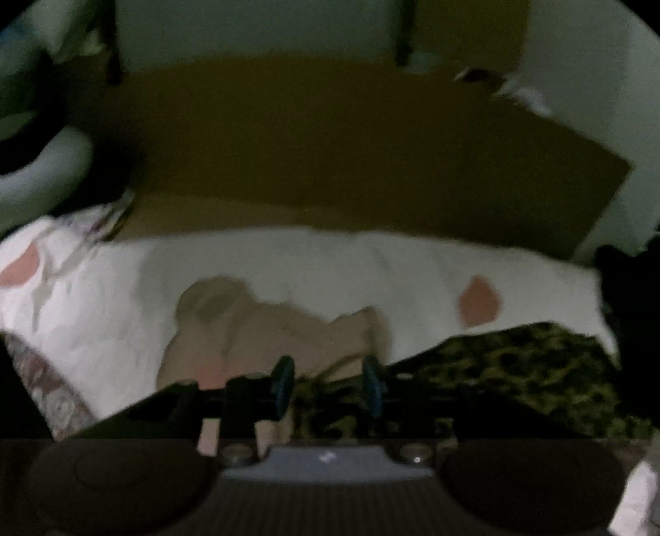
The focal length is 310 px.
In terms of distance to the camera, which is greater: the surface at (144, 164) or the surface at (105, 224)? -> The surface at (144, 164).
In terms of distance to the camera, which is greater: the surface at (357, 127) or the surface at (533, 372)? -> The surface at (357, 127).
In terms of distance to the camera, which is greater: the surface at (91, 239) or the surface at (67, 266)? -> The surface at (91, 239).
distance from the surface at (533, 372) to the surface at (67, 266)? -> Roughly 20.2 in.
